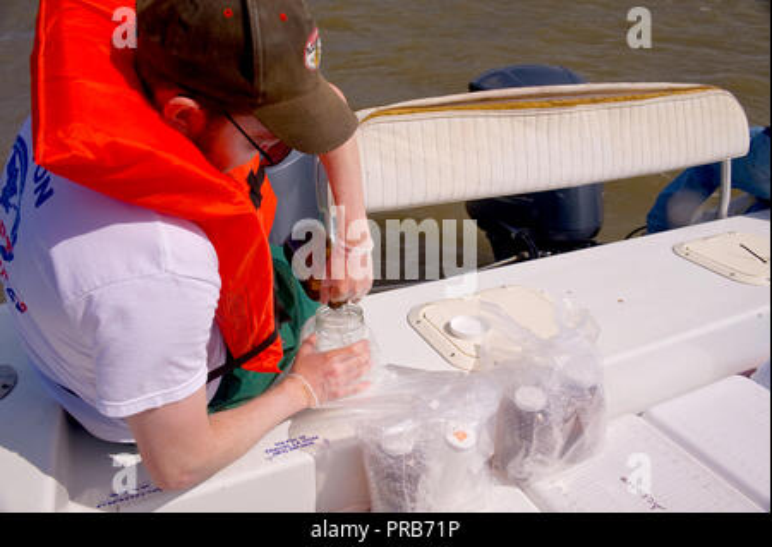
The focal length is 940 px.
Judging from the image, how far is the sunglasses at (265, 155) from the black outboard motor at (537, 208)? It's about 134 cm.
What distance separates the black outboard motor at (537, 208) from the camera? Its depth is about 262 cm.
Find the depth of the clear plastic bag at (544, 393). Roughly 153 cm.
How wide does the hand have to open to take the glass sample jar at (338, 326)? I'd say 9 cm.
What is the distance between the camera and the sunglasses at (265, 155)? That's 143 cm.
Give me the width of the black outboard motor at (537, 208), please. I'd estimate 38 cm.
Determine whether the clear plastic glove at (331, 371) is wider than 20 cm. No.
